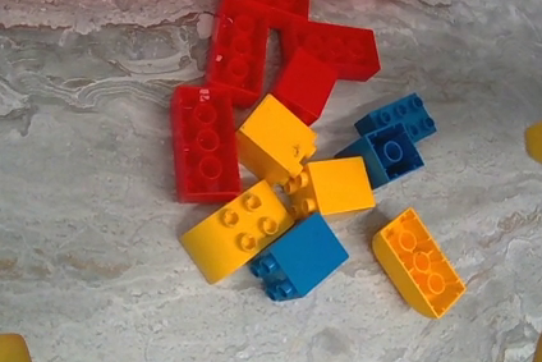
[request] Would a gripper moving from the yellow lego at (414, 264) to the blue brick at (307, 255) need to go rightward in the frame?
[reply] no
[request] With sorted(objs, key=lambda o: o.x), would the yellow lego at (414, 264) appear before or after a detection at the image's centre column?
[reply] after
